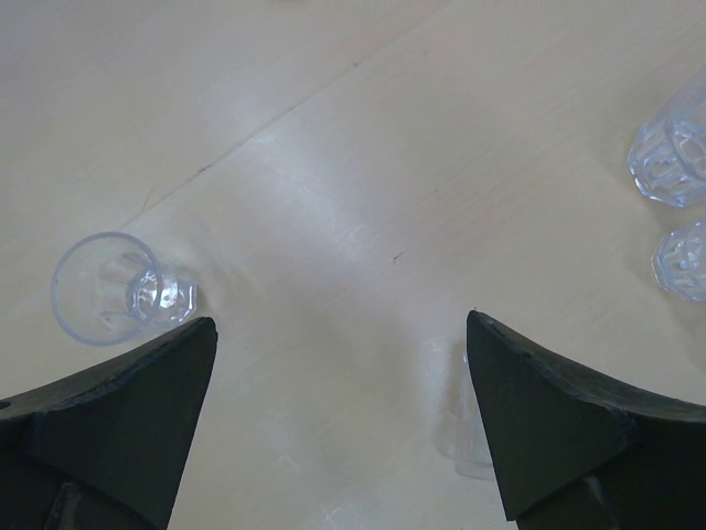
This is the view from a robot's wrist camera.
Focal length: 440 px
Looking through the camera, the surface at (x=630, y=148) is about 31 centimetres away.
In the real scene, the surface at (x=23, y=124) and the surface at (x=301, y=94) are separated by 22 centimetres, point to point.
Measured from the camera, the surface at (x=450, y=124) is 32 centimetres away.
